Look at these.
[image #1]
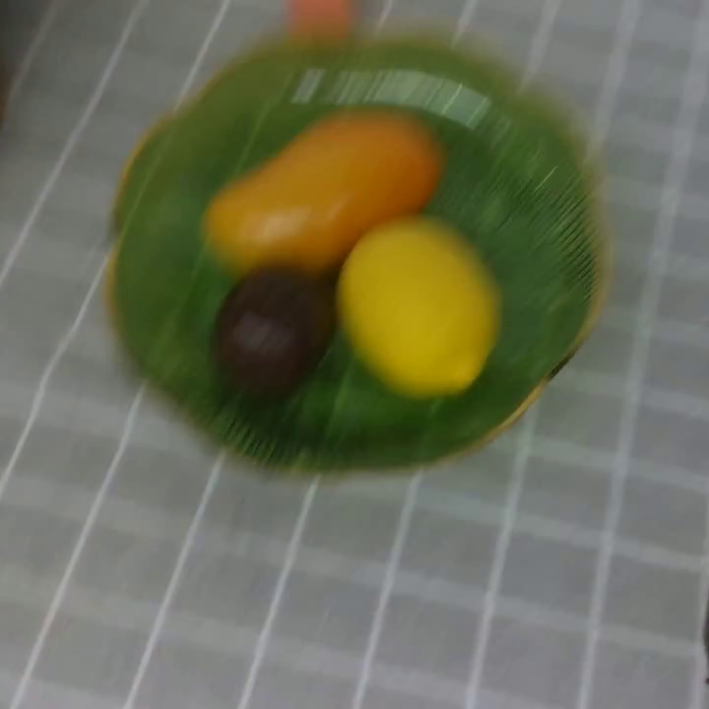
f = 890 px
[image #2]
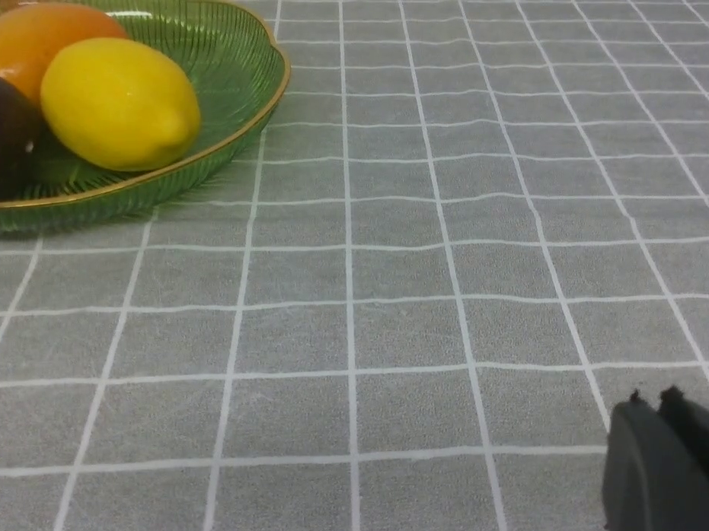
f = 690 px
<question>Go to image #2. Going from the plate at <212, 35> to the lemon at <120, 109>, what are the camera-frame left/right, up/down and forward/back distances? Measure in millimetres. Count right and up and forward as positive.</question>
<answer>[-15, -76, -112]</answer>
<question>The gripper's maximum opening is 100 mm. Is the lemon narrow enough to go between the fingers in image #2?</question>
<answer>Yes</answer>
